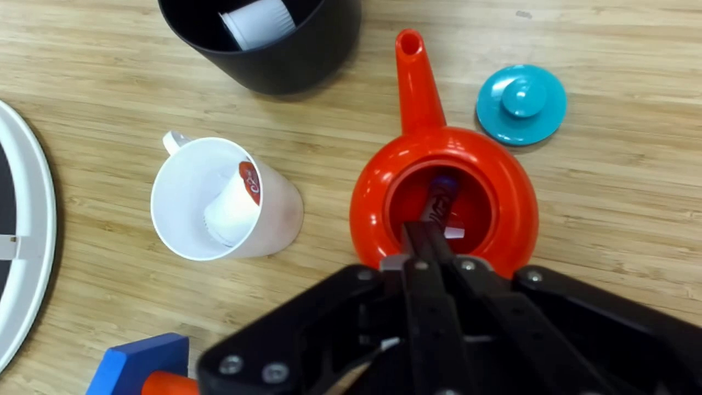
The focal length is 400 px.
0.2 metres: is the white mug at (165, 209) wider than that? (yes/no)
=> no
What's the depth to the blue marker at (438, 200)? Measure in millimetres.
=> 219 millimetres
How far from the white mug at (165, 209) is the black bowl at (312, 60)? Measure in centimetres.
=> 13.4 centimetres
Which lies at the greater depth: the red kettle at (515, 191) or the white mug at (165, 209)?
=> the white mug
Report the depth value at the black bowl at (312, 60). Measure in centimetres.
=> 26.8 centimetres
